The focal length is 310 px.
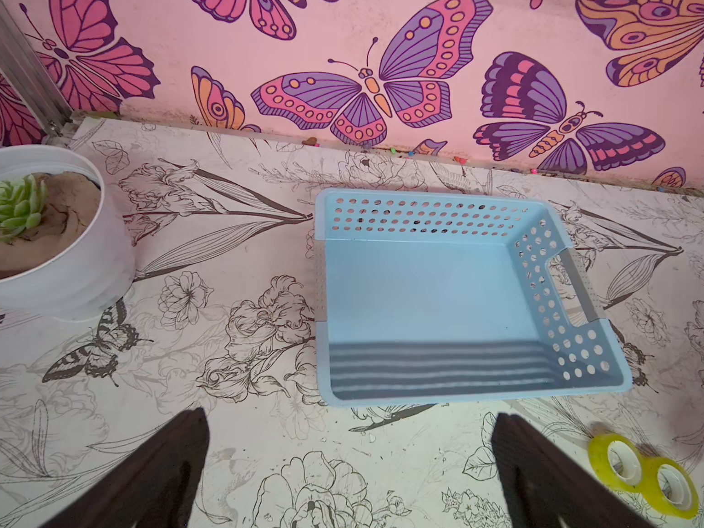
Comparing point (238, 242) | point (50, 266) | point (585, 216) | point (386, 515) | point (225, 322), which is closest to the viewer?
point (50, 266)

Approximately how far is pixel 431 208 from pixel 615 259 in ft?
1.057

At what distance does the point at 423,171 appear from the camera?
48.9cm

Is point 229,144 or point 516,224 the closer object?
point 516,224

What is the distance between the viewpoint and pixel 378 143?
0.511 metres

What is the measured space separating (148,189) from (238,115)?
175mm

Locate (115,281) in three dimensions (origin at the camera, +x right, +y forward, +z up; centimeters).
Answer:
(-23.2, 30.2, -1.6)

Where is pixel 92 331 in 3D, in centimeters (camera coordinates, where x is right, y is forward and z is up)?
(-26.5, 31.3, -6.4)

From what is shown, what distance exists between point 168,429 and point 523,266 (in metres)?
0.422

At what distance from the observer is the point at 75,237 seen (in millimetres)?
259

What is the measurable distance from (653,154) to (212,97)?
73.7cm

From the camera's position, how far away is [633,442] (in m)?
0.343

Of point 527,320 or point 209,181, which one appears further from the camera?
point 209,181

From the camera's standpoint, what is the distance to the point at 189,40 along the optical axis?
1.292ft

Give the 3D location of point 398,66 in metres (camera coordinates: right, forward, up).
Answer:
(0.064, 0.416, 0.255)

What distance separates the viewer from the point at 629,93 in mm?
438

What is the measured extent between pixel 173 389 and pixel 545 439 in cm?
32.1

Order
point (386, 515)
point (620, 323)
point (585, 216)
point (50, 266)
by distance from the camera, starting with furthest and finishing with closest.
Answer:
point (585, 216)
point (620, 323)
point (386, 515)
point (50, 266)

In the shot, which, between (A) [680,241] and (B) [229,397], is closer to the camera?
(B) [229,397]

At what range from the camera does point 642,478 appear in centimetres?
31.2

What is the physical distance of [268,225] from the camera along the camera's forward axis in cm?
40.1

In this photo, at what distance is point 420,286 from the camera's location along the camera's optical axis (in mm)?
388

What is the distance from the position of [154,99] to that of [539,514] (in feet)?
1.954
